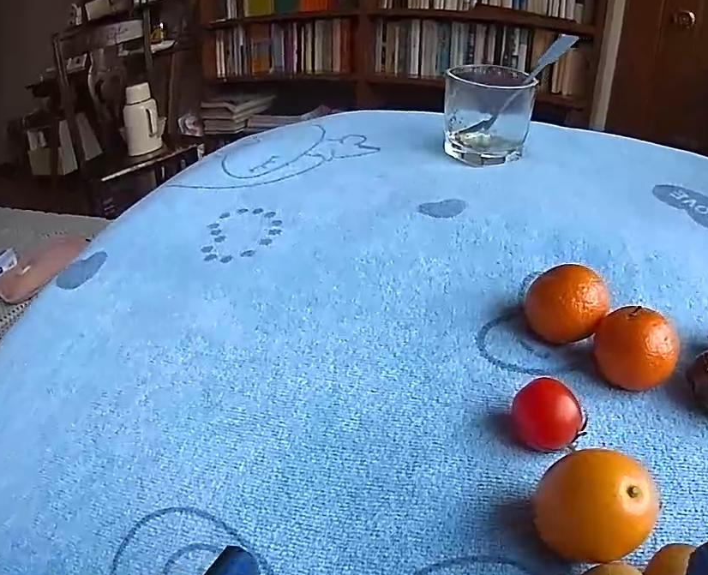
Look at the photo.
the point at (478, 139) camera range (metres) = 0.426
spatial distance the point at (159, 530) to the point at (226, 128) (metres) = 2.219
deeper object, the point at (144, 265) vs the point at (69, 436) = point at (144, 265)
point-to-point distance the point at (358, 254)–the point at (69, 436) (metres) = 0.180
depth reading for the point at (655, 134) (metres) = 1.612
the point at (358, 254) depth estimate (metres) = 0.300
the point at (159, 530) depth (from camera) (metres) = 0.164
